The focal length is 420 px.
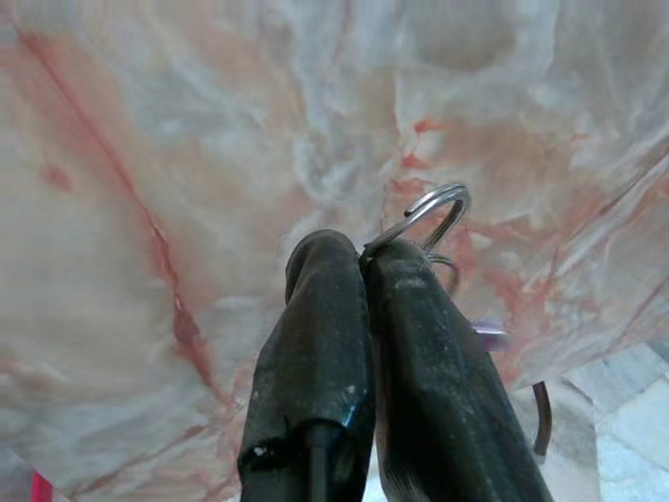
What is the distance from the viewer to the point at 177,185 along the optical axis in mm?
211

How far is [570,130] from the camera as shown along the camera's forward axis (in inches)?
11.71

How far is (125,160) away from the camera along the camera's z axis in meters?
0.19

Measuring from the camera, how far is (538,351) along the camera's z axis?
1.826 feet

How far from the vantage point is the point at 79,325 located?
24.4 centimetres

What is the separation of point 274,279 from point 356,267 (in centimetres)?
20.7

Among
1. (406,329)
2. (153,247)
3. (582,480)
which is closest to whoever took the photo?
(406,329)

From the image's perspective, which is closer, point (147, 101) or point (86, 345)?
point (147, 101)

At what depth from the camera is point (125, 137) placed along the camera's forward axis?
0.19 metres

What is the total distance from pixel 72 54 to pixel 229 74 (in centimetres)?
6.0

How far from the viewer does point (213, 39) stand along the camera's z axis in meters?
0.18

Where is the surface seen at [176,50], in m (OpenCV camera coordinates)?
(-0.065, -0.080, 0.174)

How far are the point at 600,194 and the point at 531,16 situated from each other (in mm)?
204

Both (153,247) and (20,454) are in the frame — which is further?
(20,454)

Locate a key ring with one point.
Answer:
(429, 210)

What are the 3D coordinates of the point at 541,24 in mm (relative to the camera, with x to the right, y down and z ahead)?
(114, -121, 231)

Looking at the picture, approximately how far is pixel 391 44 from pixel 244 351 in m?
0.23

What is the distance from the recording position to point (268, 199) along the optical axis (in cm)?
23.7
